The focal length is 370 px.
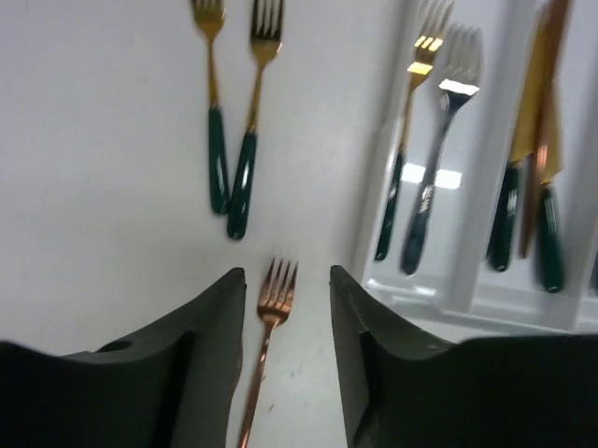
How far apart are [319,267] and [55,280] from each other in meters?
0.207

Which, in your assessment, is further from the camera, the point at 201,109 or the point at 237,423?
the point at 237,423

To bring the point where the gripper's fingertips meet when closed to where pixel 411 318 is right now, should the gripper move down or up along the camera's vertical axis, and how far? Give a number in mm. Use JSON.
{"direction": "down", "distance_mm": 54}

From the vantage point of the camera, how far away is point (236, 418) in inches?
11.94

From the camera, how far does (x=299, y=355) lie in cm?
30.1

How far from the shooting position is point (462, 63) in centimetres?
27.6

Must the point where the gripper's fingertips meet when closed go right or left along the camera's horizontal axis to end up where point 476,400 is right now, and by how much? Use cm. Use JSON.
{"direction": "right", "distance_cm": 2.1}

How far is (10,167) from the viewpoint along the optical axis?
27.7 centimetres

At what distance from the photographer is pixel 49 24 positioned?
0.882ft

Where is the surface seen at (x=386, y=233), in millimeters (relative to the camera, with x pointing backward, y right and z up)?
(-281, 65, -5)

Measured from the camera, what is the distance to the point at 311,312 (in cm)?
29.7

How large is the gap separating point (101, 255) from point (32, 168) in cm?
8.3

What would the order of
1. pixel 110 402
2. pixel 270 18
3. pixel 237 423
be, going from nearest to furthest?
pixel 110 402 → pixel 270 18 → pixel 237 423

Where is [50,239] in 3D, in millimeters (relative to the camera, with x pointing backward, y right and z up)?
(-284, -194, -10)

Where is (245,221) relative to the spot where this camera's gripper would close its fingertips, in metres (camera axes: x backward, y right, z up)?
(-0.131, -0.037, 0.023)

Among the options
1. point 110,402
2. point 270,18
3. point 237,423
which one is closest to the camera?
point 110,402

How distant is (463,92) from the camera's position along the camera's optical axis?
10.79 inches

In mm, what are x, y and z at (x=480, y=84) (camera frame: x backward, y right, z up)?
(-283, 139, 110)

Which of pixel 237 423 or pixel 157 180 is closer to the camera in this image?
pixel 157 180

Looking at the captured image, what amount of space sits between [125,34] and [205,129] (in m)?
0.090

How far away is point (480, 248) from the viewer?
29.1cm

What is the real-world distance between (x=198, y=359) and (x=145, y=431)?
0.021 meters

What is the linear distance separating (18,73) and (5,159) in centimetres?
6.5

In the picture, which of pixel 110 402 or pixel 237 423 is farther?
pixel 237 423

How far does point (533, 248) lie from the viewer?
29.3 centimetres

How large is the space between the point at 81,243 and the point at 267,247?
0.145 meters

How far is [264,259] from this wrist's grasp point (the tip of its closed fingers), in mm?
145
